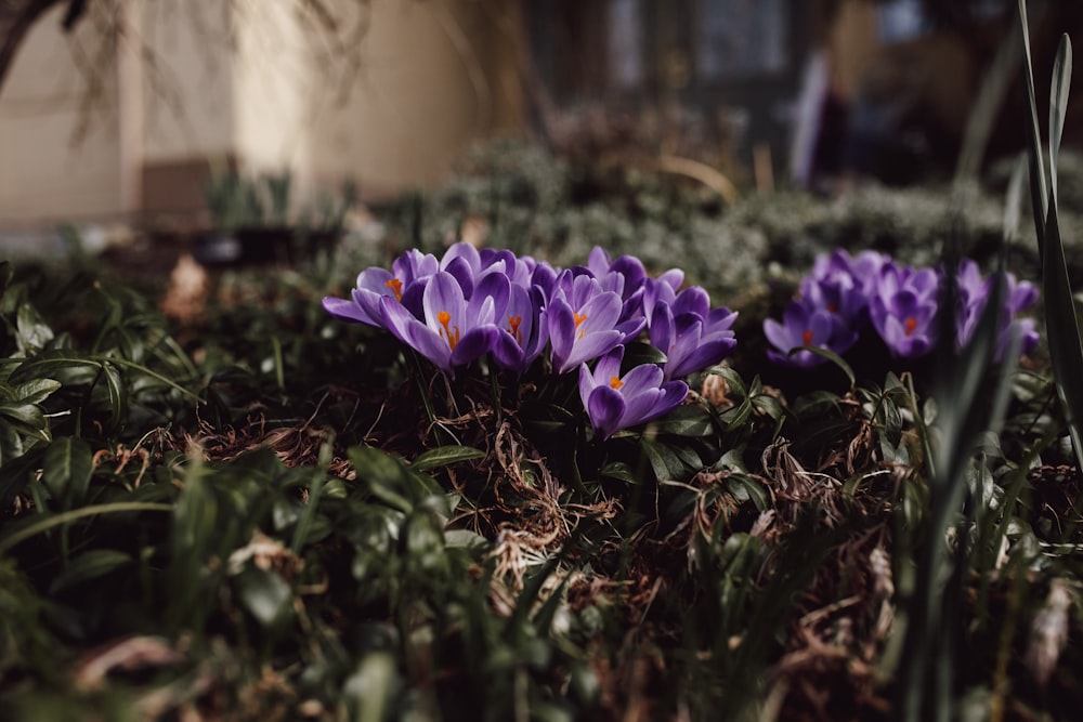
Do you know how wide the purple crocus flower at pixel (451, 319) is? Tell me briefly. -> 51mm, roughly.
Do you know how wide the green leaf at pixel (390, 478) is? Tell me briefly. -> 17mm, roughly.
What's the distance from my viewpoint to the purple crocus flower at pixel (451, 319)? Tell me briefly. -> I'd say 460mm.
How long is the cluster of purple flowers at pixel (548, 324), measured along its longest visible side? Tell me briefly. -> It's about 180mm long.
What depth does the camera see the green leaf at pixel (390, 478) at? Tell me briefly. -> Roughly 402mm.
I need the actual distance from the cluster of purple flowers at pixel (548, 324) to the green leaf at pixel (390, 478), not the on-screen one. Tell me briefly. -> I get 99mm.
